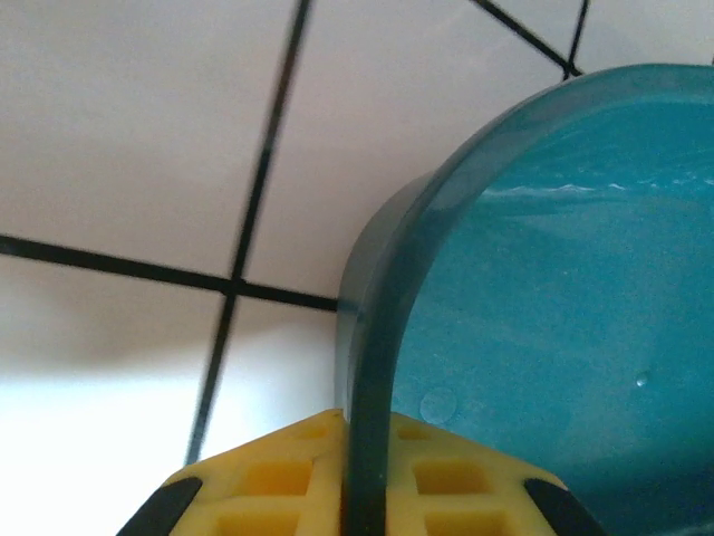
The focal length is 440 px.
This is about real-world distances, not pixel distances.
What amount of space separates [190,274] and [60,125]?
3.9 centimetres

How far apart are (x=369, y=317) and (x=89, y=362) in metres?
0.068

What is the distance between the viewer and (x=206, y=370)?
0.108 meters

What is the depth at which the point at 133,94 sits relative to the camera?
0.301 feet

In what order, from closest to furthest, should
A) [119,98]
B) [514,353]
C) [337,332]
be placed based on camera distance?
[119,98] < [337,332] < [514,353]

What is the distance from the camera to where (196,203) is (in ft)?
0.332

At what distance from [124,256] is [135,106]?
3.2cm

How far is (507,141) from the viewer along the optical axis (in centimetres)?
7.1

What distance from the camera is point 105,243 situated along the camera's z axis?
0.306 feet

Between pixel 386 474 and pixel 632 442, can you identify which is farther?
pixel 632 442

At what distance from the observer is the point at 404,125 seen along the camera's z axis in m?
0.126

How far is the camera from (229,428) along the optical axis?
113 mm

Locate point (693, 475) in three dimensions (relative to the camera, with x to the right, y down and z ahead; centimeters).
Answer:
(12.1, 7.3, 15.6)

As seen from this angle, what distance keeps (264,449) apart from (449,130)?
10.5 cm

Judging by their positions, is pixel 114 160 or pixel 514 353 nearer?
pixel 114 160

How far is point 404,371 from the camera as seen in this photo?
12.9 centimetres

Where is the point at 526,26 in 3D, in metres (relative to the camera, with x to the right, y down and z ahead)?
(0.057, -0.081, 0.144)
